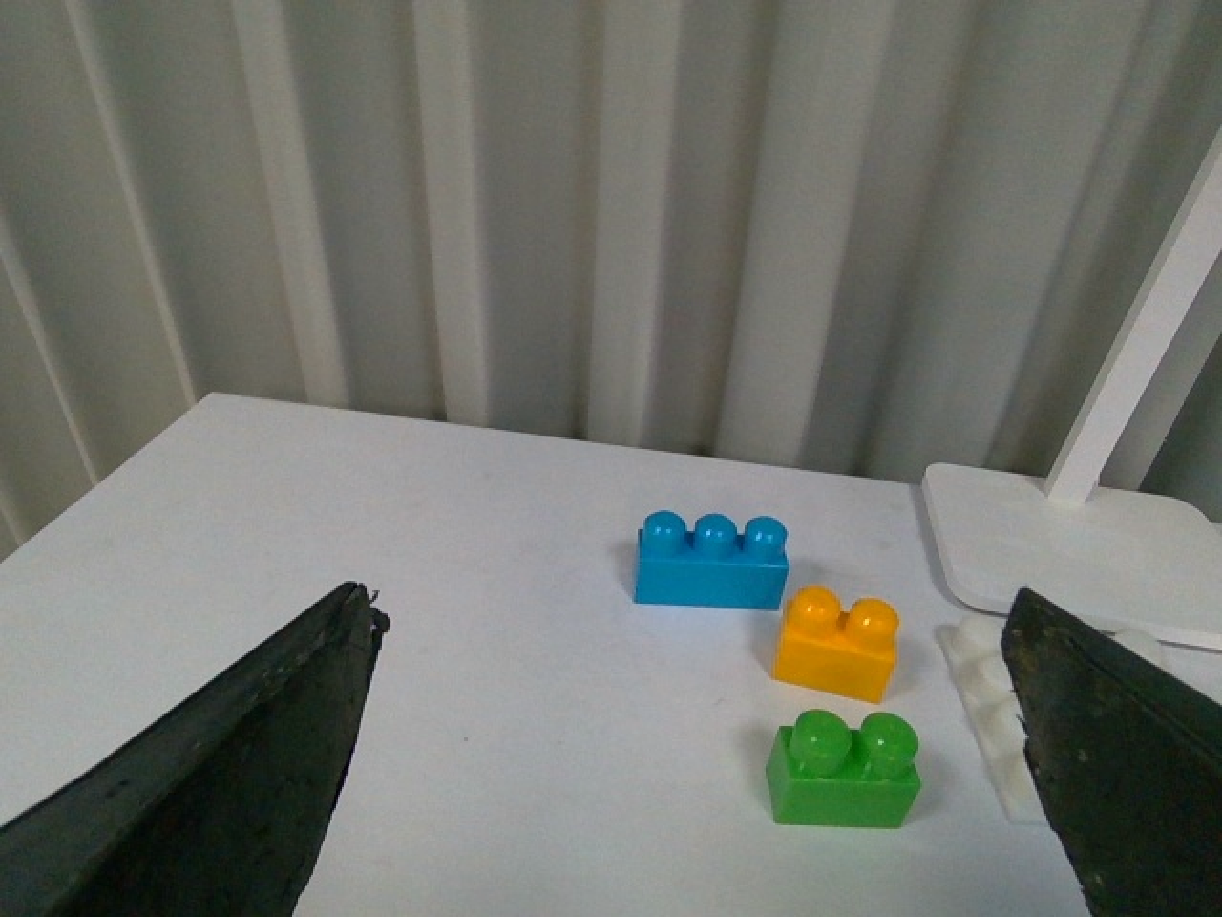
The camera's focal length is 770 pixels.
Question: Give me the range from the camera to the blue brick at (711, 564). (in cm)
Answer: 48.8

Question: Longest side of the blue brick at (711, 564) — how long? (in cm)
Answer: 9.5

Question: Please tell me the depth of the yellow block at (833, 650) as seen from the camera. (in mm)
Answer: 434

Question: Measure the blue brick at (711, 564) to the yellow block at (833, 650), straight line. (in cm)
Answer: 9.3

